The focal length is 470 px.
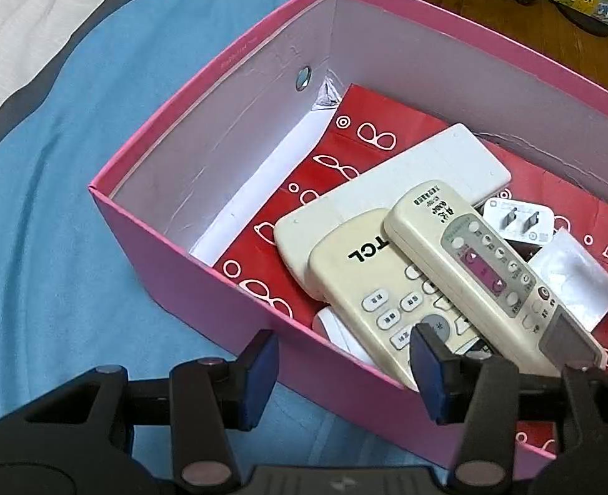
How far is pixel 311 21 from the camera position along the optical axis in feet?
0.86

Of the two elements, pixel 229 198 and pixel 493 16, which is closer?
pixel 229 198

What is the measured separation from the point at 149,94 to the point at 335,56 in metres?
0.14

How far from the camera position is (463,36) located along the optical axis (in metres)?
0.24

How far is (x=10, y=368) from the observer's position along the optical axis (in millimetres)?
221

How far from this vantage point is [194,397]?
3.32 inches

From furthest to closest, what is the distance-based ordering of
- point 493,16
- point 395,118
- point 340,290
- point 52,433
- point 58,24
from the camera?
point 493,16 → point 58,24 → point 395,118 → point 340,290 → point 52,433

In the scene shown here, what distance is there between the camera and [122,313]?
247 millimetres

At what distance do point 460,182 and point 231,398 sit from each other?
0.21 m

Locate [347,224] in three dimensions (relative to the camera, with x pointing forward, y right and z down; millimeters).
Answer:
(242, 22, -12)

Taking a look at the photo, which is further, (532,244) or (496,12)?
(496,12)

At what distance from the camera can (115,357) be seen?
23.5 cm

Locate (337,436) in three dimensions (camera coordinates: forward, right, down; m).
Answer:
(0.223, 0.016, 0.096)

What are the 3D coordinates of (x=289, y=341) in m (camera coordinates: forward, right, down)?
(0.162, -0.005, 0.033)

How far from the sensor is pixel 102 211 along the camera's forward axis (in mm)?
173

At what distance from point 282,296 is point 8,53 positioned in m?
0.34

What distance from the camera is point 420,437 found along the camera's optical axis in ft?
0.60

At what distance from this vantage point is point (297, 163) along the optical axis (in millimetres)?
306

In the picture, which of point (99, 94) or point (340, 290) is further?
point (99, 94)

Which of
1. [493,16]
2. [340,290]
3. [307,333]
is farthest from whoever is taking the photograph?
[493,16]

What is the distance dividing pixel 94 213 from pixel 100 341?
84 millimetres

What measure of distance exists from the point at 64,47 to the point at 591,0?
5.394ft

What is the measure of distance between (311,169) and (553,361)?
175mm
